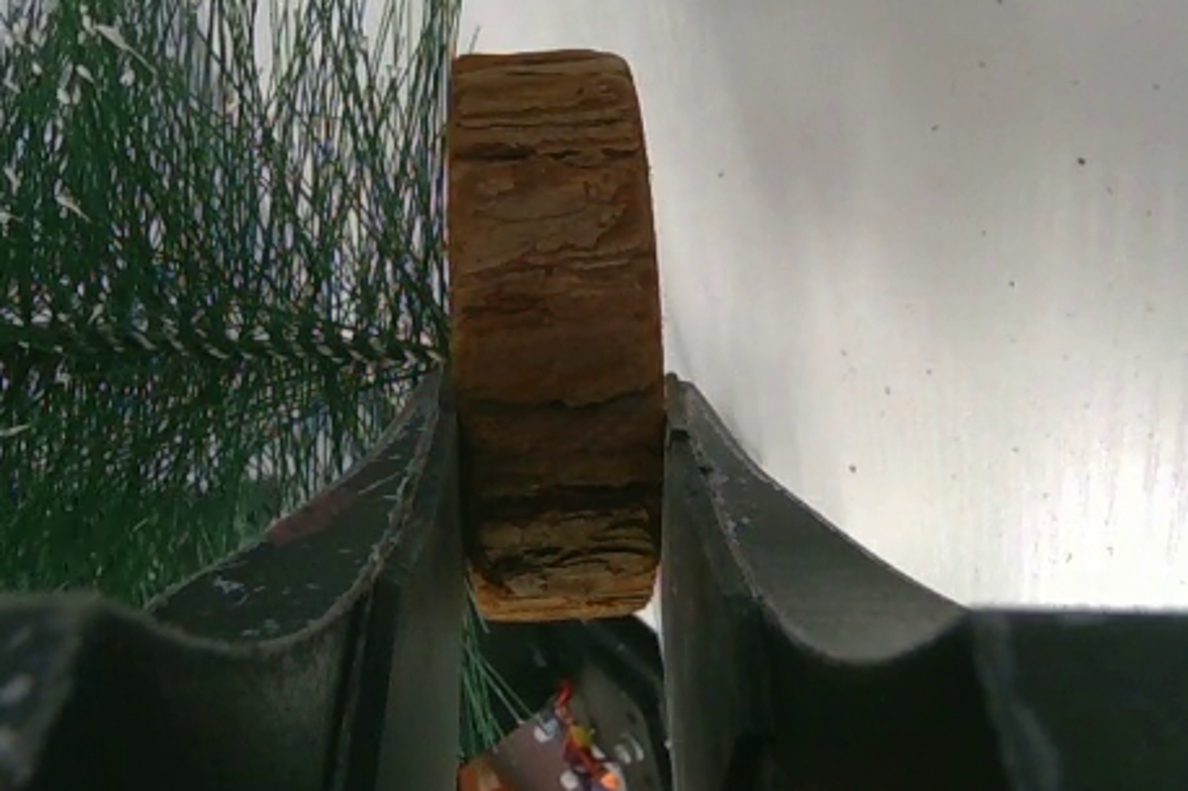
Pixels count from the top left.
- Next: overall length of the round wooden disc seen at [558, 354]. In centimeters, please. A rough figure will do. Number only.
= 8
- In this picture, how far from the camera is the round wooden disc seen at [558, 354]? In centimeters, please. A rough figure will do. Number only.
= 12
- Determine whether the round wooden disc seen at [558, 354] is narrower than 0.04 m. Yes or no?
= Yes.
